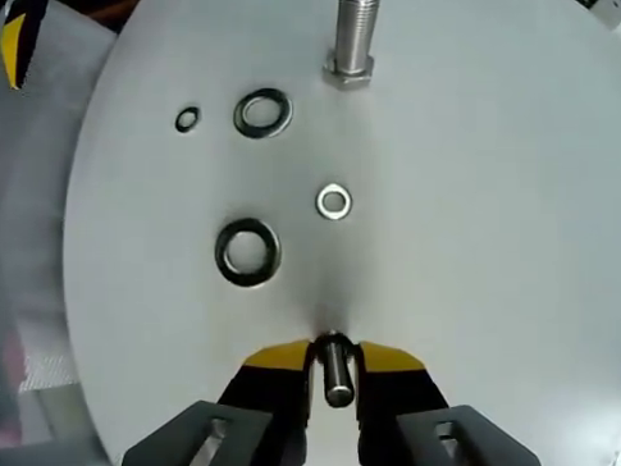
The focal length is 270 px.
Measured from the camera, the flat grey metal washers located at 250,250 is 5.4 inches away.
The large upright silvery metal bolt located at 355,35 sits 4.2 inches from the camera.
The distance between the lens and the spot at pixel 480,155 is 5.5 inches.
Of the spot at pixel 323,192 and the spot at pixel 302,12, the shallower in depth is the spot at pixel 323,192.
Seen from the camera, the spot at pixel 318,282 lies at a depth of 5.2 inches.
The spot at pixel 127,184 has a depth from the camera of 5.8 inches.
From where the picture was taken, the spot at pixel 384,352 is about 3.6 inches away.
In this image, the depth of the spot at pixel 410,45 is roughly 6.0 inches.
